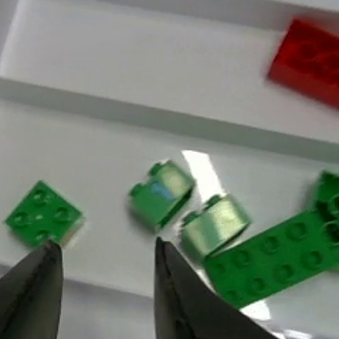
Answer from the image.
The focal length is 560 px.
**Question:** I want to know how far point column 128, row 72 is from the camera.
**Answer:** 13.7 inches.

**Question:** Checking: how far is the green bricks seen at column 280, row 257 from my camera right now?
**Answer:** Looks like 11.5 inches.

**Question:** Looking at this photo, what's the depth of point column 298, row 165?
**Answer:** Its depth is about 13.1 inches.

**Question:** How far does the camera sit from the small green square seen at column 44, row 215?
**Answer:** Somewhere near 11.9 inches.

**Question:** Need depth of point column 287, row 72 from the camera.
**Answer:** Depth: 13.1 inches.

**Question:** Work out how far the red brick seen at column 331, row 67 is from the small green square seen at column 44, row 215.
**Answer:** ~7.4 inches

